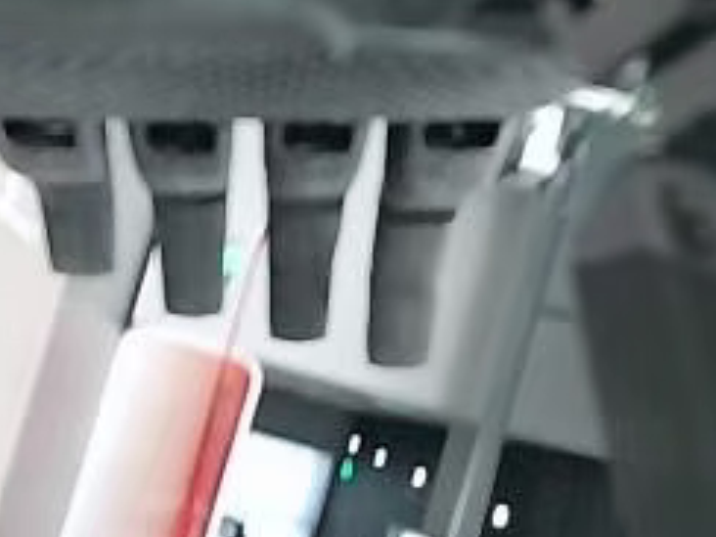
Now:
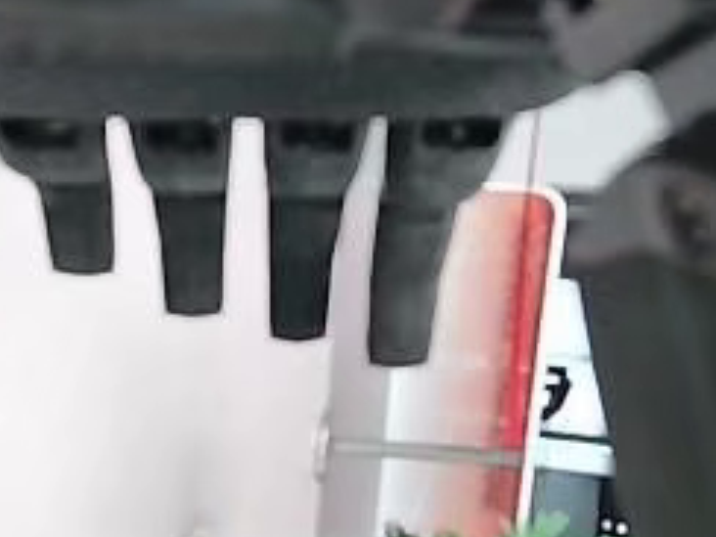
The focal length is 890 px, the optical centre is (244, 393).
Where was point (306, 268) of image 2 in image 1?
on the gripper
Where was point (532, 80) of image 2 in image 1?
on the gripper
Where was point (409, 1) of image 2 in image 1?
on the gripper
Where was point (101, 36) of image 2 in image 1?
on the gripper
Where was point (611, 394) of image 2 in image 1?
on the gripper
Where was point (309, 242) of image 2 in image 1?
on the gripper
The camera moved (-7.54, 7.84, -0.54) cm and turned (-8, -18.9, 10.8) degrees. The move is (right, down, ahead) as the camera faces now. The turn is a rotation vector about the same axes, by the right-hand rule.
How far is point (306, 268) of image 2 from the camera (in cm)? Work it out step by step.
Match in image 1: it moves with the camera, so can't triangulate
Depth ≈ 13.4 cm
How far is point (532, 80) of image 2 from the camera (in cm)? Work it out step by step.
Match in image 1: it moves with the camera, so can't triangulate
Depth ≈ 7.4 cm
